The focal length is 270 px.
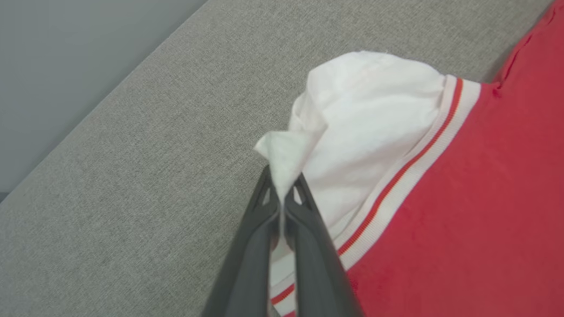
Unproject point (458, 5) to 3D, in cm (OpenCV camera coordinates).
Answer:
(12.1, -10.6, 17.7)

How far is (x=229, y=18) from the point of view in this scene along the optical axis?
211 mm

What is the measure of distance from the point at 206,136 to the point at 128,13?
304 mm

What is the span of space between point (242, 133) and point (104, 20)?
0.319 metres

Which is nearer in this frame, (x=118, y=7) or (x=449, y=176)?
(x=449, y=176)

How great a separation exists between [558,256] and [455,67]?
12.0 cm

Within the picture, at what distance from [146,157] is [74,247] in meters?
0.080

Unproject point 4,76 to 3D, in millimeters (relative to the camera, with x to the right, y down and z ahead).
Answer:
(-353, -105, 304)

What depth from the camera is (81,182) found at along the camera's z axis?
0.190 meters

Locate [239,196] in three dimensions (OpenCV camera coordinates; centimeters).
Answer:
(-2.6, 2.4, 16.5)

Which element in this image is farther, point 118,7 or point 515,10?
point 118,7

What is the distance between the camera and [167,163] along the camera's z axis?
179 mm

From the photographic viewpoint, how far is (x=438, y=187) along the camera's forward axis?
0.489 ft

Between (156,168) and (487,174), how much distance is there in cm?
20.6

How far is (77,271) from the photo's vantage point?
17.1cm

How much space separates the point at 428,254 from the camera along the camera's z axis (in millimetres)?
142

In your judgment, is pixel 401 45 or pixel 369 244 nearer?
pixel 369 244

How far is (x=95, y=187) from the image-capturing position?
0.610 feet

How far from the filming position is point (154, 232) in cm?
16.8

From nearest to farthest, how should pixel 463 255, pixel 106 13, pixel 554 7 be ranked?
1. pixel 463 255
2. pixel 554 7
3. pixel 106 13

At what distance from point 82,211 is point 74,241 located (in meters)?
0.021

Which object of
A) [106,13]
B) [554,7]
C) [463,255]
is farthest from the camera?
[106,13]

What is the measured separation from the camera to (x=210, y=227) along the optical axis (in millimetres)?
164
